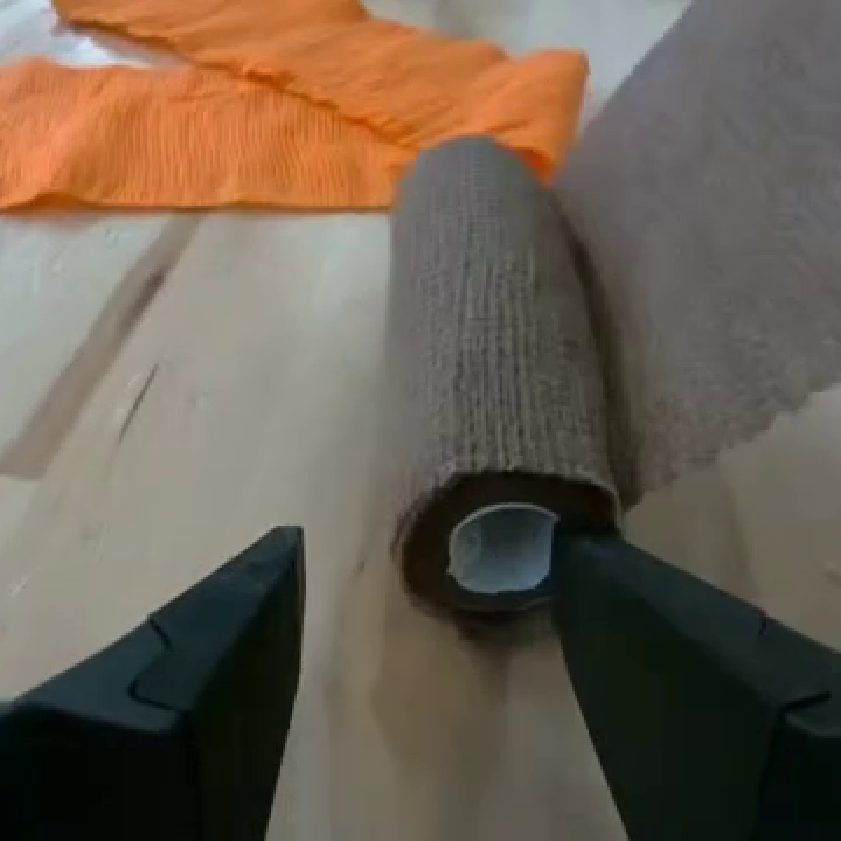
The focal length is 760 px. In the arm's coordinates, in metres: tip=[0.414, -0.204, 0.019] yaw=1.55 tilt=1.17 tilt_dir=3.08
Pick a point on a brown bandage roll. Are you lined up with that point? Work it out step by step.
Brown bandage roll: pixel (505, 386)
Going straight down, the gripper lands at: (420, 559)
Error right in the image ≈ 0.013 m
Error up in the image ≈ 0.019 m
Image right, in the arm's axes = (cos(yaw), sin(yaw)) = (cos(1.55), sin(1.55)) = (0.021, 1.000)
Image up, in the arm's axes = (-sin(yaw), cos(yaw)) = (-1.000, 0.021)
Move = error right × image right + error up × image up = 0.013 × (0.021, 1.000) + 0.019 × (-1.000, 0.021) = (-0.019, 0.013) m
Goal = tip + move = (0.414, -0.204) + (-0.019, 0.013) = (0.395, -0.191) m
Length of the move = √((-0.019)² + 0.013²) = 0.023 m
Lined up (within 0.02 m)? 0.023 ≥ 0.02, so no
